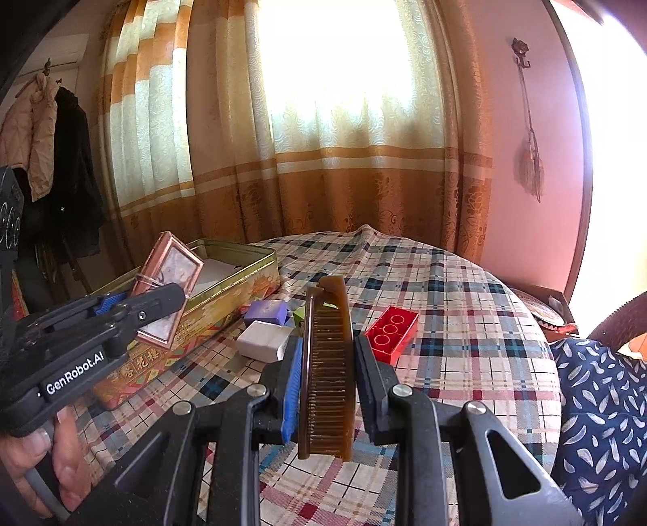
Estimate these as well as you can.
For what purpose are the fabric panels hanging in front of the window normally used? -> Curtains are normally used to block light and provide privacy.
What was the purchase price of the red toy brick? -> The photo cannot show its price.
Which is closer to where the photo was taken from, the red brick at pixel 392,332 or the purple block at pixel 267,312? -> The red brick
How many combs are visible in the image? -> There is one comb visible in the image.
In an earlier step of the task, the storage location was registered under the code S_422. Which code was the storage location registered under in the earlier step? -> The storage location was registered under the code S_422.
